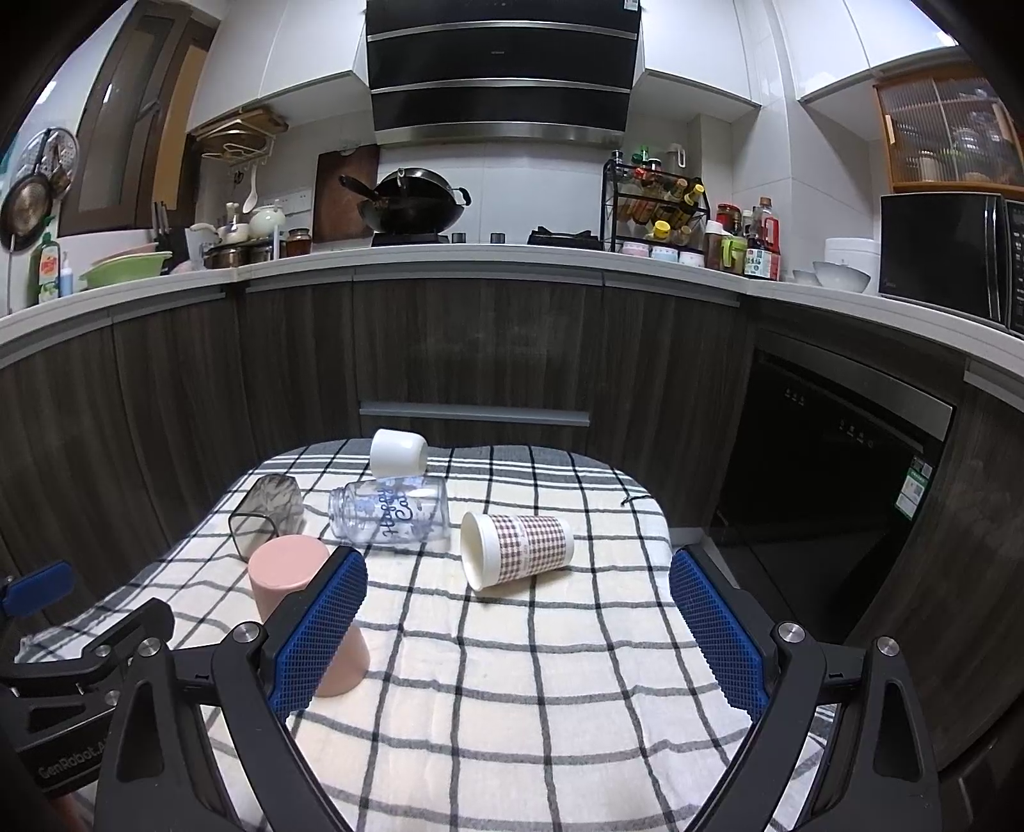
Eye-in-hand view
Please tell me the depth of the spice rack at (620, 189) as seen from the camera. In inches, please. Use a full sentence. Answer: From the viewpoint of this photo, the spice rack at (620, 189) is 41.6 inches away.
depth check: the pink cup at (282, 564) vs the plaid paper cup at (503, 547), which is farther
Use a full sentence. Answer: Of the pink cup at (282, 564) and the plaid paper cup at (503, 547), the camera is farther from the plaid paper cup.
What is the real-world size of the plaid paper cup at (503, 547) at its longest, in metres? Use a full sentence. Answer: Taking its longest dimension, the plaid paper cup at (503, 547) measures about 0.110 metres.
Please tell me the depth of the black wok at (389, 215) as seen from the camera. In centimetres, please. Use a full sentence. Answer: From the lens, the black wok at (389, 215) is about 94.5 centimetres away.
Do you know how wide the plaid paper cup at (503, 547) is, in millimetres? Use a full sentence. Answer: Side to side, the width of the plaid paper cup at (503, 547) is about 57 millimetres.
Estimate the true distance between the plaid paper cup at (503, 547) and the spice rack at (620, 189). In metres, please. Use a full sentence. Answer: Between the plaid paper cup at (503, 547) and the spice rack at (620, 189), the distance is 1.213 metres.
